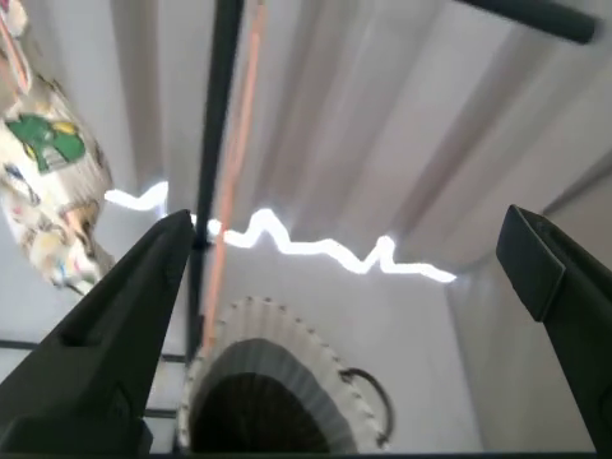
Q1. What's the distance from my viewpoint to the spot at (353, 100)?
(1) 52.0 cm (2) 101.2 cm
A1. 2

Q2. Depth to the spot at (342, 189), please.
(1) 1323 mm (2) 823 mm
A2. 1

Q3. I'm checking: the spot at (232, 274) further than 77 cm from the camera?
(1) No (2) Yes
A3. 2

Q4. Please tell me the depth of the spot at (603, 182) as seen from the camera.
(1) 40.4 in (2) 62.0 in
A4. 1

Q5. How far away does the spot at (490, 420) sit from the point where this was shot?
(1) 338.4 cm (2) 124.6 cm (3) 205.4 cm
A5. 2

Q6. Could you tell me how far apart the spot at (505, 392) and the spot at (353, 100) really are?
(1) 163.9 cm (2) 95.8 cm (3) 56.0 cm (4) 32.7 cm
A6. 2

